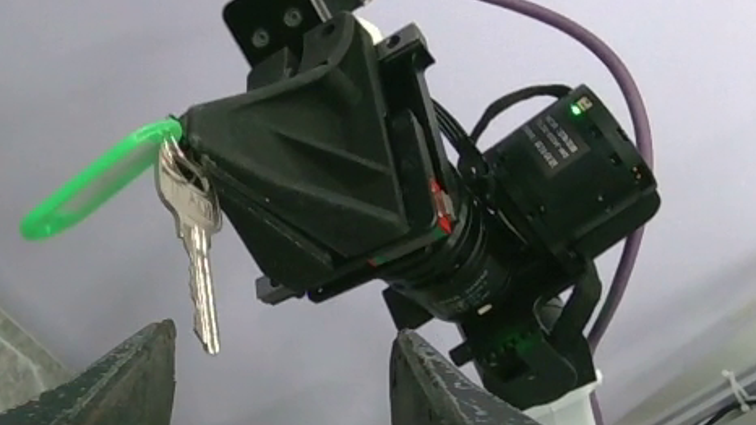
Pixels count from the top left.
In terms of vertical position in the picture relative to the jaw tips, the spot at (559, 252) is further up.
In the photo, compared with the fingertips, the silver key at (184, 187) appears higher.
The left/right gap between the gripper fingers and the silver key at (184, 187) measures 1.0 inches to the left.
